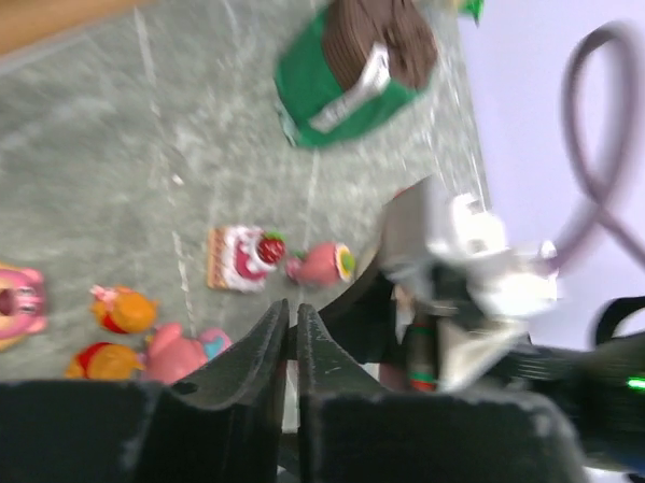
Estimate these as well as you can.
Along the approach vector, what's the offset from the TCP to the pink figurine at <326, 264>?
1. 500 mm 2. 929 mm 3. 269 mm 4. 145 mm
4. 145 mm
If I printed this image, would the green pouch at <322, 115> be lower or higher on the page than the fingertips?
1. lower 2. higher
2. higher
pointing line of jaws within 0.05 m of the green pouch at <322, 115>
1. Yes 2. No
2. No
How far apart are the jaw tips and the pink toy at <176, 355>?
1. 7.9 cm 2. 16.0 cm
2. 16.0 cm
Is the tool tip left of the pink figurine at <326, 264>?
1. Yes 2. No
1. Yes
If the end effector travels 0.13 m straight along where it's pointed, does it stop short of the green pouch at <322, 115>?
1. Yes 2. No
1. Yes
